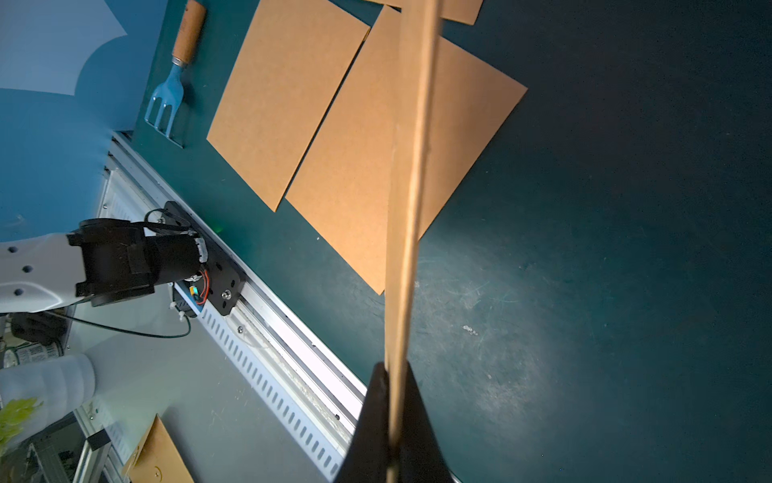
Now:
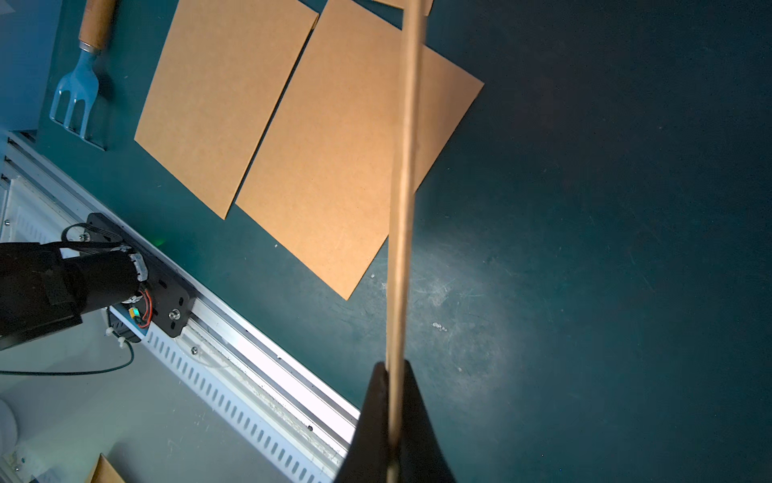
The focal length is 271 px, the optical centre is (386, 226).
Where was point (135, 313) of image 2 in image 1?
[194, 291]
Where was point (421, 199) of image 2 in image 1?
[456, 201]
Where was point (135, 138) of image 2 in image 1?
[207, 138]
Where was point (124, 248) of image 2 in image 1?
[191, 232]
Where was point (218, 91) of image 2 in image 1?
[278, 98]
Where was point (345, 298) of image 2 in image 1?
[378, 292]
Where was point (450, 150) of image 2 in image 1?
[490, 153]
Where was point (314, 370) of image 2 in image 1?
[344, 361]
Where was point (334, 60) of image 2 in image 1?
[382, 68]
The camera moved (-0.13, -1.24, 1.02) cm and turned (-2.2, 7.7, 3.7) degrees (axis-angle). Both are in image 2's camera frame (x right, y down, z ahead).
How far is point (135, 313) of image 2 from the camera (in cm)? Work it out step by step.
Match in image 1: (194, 291)
Lens distortion: small
Corrected for the turn = (194, 291) rotated by (2.2, -7.7, -3.7) degrees = (141, 302)
Disparity in y = 302 - 313 = -11 px
Pixels from centre = 302 - 226 = 76 px
Depth = (focal length * move down - pixels from centre * move ahead) / disparity = (271 * (-1.24) - 76 * 1.02) / (-11) = (-336.04 - 77.52) / (-11) = -413.56 / (-11) = 37.6 cm
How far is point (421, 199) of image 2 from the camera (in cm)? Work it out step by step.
Match in image 1: (456, 201)
Lens distortion: small
Corrected for the turn = (456, 201) rotated by (2.2, -7.7, -3.7) degrees = (416, 188)
Disparity in y = 188 - 199 = -11 px
Pixels from centre = 188 - 226 = -38 px
Depth = (focal length * move down - pixels from centre * move ahead) / disparity = (271 * (-1.24) - (-38) * 1.02) / (-11) = (-336.04 - (-38.76)) / (-11) = -297.28 / (-11) = 27.0 cm
